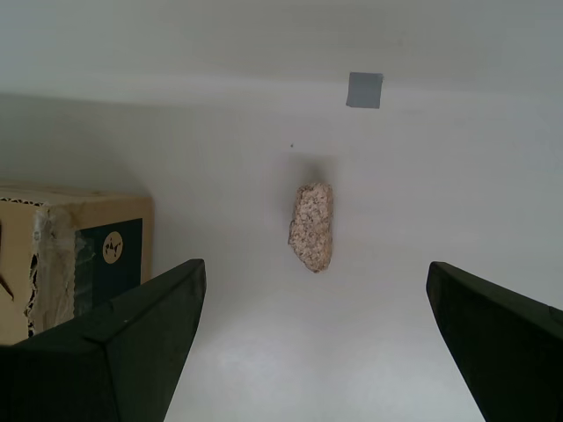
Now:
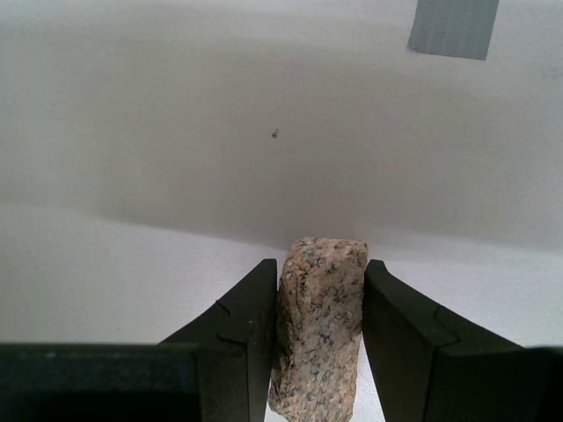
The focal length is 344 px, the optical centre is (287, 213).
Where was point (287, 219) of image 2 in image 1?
[298, 181]
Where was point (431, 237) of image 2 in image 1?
[363, 185]
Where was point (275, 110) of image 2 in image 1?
[291, 133]
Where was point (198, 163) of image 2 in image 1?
[258, 158]
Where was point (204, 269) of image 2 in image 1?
[262, 206]
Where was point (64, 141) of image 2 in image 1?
[197, 152]
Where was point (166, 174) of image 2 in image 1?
[244, 164]
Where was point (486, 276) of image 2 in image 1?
[390, 201]
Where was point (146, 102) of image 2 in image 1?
[234, 133]
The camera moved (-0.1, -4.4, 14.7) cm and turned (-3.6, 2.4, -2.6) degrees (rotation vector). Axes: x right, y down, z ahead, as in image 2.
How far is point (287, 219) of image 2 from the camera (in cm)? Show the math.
In image 1: (298, 181)
Lens distortion: small
Corrected for the turn = (298, 181) rotated by (3.6, -2.4, 2.6) degrees = (286, 159)
Disparity in y = 159 - 219 = -60 px
Pixels from centre = 159 - 213 = -54 px
Depth = (focal length × move down - pixels from centre × move ahead) / disparity = (344 × (-4.4) - (-54) × 14.7) / (-60) = (-1513.6 - (-793.8)) / (-60) = -719.8 / (-60) = 12.0 cm
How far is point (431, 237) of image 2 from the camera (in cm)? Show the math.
In image 1: (363, 185)
Lens distortion: small
Corrected for the turn = (363, 185) rotated by (3.6, -2.4, 2.6) degrees = (350, 167)
Disparity in x = 350 - 431 = -81 px
Pixels from centre = 350 - 287 = 63 px
Depth = (focal length × move right - pixels from centre × move ahead) / disparity = (344 × (-0.1) - 63 × 14.7) / (-81) = (-34.4 - 926.1) / (-81) = -960.5 / (-81) = 11.9 cm
